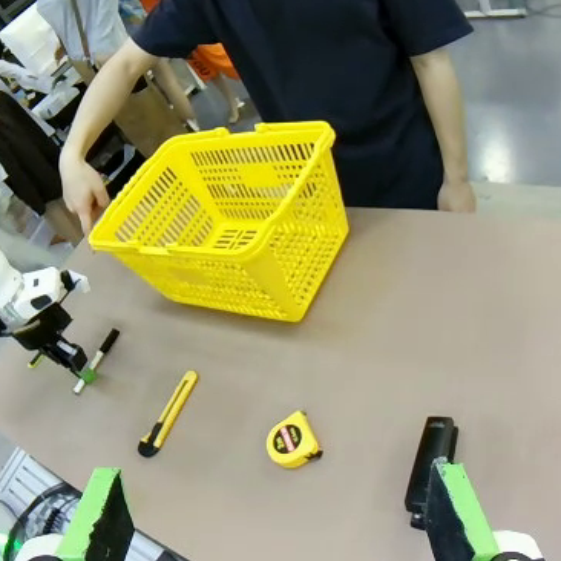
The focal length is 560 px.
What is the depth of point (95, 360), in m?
0.93
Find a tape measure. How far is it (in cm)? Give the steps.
Location: (293, 446)
Endpoints: (281, 421), (301, 465)
Apparent size = √((301 - 281)² + (465 - 421)²) = 48 px
Real size ≈ 6.0 cm
Depth = focal length × real size / apparent size = 560 × 6.0 / 48 = 70.0 cm
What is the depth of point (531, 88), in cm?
234.9
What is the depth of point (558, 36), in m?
2.52
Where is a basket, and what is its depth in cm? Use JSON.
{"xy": [229, 221], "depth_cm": 100.4}
